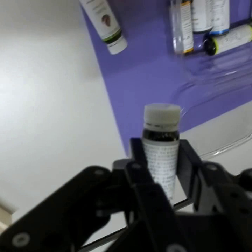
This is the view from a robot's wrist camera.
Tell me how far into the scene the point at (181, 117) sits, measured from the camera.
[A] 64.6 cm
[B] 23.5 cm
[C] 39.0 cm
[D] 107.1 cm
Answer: C
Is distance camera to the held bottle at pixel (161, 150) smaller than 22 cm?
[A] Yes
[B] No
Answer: A
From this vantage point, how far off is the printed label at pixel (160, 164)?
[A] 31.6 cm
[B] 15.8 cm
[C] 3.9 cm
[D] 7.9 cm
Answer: B
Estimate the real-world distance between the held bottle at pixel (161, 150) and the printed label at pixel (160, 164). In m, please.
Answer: 0.008 m
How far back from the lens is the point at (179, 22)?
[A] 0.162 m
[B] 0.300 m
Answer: B
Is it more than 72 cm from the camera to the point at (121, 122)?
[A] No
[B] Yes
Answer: A
